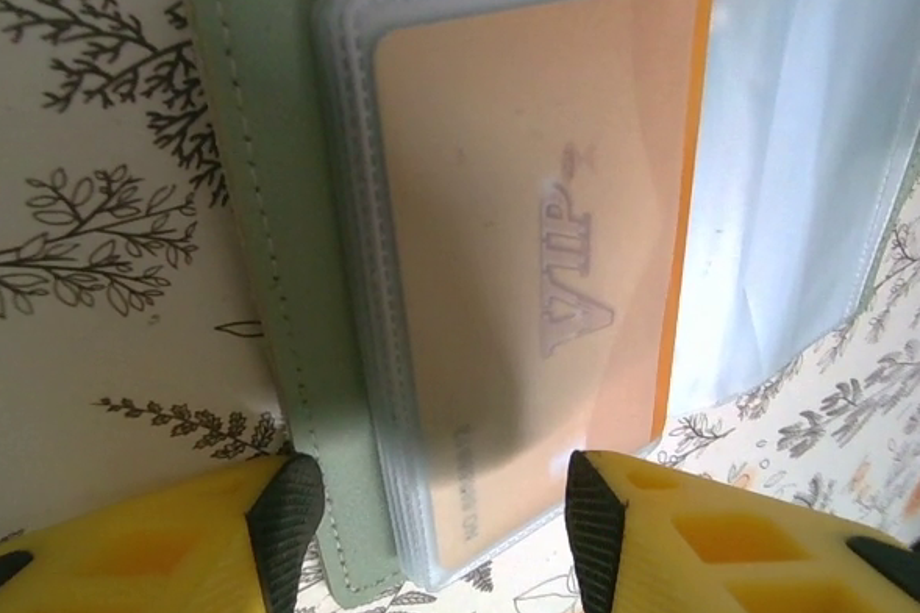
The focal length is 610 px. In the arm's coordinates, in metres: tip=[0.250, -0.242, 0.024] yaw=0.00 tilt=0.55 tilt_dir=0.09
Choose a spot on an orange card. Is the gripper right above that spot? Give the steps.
Orange card: pixel (545, 225)
Going straight down, the gripper lands at: (437, 478)
Error right in the picture ~ 0.016 m
Error up in the picture ~ 0.039 m
Picture right, in the arm's axes = (cos(yaw), sin(yaw)) = (cos(0.00), sin(0.00)) = (1.000, 0.000)
Picture up, in the arm's axes = (-sin(yaw), cos(yaw)) = (0.000, 1.000)
Move = error right * picture right + error up * picture up = 0.016 * (1.000, 0.000) + 0.039 * (0.000, 1.000) = (0.016, 0.039) m
New position = tip + move = (0.250, -0.242) + (0.016, 0.039) = (0.266, -0.203) m
Distance to move = sqrt(0.016**2 + 0.039**2) = 0.042 m
Lined up (within 0.02 m)? 0.042 >= 0.02, so no
